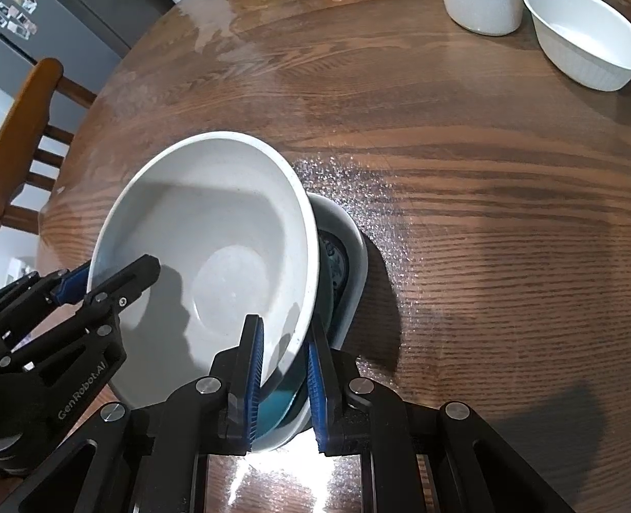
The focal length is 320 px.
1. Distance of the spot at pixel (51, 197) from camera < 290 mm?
nope
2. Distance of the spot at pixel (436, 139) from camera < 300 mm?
yep
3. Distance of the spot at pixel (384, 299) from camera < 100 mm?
nope
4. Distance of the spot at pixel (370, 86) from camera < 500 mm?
yep
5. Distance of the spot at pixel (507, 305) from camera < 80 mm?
nope
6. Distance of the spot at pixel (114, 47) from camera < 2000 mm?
yep
